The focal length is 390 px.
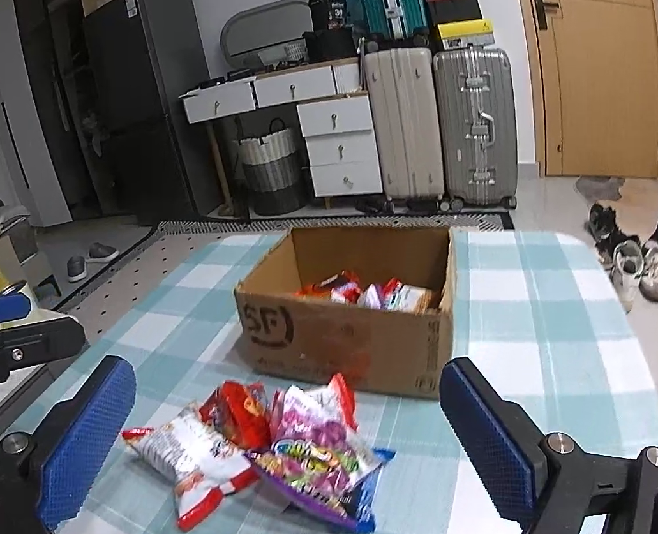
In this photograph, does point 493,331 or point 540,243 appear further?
point 540,243

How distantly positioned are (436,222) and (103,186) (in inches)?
84.24

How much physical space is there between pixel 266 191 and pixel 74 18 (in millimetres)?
1668

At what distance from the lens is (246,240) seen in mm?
689

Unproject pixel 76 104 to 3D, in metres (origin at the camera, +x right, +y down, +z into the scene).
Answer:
(-1.615, -1.058, 1.989)

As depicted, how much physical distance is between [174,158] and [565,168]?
2.24 meters

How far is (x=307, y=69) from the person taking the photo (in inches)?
64.64

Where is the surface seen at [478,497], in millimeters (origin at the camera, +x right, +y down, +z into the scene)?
(114, 168, 237)

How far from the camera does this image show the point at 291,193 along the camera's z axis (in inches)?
80.20

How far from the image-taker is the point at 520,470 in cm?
6.6

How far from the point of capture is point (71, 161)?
2239 mm

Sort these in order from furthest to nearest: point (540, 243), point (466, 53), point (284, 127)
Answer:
1. point (284, 127)
2. point (466, 53)
3. point (540, 243)

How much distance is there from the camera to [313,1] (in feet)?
4.96

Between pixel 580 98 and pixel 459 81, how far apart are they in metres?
0.91

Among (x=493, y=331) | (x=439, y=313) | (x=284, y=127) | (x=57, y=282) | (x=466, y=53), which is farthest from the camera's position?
(x=284, y=127)

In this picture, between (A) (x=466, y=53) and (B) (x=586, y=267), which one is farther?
(A) (x=466, y=53)

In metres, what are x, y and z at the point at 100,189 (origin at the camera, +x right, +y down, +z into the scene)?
(-1.563, -0.534, 2.330)

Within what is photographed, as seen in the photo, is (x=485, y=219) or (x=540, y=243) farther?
(x=485, y=219)

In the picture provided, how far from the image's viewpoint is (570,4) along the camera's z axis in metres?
1.47

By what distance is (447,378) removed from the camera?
4.14 inches

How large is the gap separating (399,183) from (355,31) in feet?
2.49

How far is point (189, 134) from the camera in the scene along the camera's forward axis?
199.9 cm

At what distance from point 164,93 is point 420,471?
2.08m
